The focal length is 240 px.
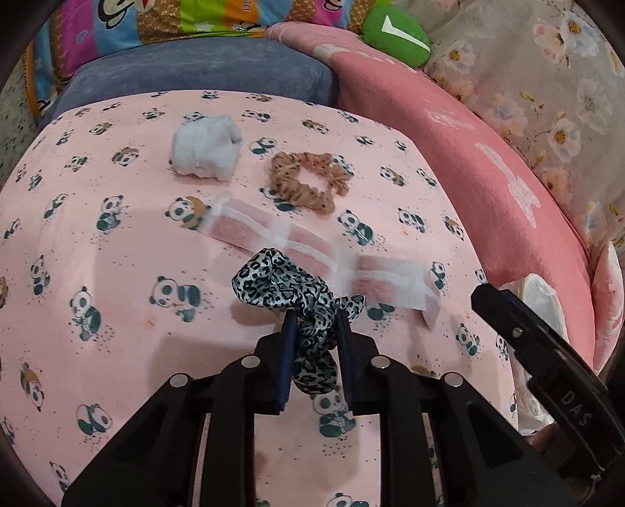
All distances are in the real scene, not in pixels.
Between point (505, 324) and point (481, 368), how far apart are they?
0.390 ft

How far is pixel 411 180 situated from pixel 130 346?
328 millimetres

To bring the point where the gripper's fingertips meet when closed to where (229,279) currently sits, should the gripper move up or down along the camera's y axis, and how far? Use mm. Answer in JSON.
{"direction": "up", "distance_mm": 20}

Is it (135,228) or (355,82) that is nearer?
(135,228)

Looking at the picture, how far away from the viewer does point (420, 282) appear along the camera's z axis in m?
0.174

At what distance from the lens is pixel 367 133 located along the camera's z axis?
1.021 ft

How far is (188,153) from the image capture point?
148mm

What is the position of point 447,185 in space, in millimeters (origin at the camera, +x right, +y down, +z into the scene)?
(246, -134, 395)

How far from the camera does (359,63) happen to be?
1.494 feet

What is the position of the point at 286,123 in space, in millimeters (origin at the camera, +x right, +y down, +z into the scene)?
(-38, -158, 254)

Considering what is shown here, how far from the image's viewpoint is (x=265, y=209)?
0.182 meters

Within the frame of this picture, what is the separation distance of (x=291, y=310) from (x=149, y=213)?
133mm

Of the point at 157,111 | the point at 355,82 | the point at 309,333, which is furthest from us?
the point at 355,82

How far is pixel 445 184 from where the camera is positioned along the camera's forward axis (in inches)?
15.75

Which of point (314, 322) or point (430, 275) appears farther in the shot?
point (430, 275)

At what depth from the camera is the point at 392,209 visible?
23.4 centimetres

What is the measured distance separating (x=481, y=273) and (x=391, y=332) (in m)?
0.165

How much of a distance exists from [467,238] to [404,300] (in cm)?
17.3

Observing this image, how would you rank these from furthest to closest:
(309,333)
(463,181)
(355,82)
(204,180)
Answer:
(355,82)
(463,181)
(204,180)
(309,333)

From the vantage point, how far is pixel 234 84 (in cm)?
38.5

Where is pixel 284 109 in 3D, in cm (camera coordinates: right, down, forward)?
(-4.4, -19.4, 27.4)

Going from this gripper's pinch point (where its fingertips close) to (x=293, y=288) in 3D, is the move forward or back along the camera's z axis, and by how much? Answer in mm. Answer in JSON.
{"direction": "back", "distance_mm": 20}

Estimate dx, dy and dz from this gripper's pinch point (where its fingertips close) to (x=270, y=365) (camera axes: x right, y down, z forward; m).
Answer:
(-0.016, 0.004, -0.054)

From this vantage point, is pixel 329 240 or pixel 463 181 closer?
pixel 329 240

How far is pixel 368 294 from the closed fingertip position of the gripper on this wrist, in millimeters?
51

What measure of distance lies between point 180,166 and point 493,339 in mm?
336

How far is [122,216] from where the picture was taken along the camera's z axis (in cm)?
13.6
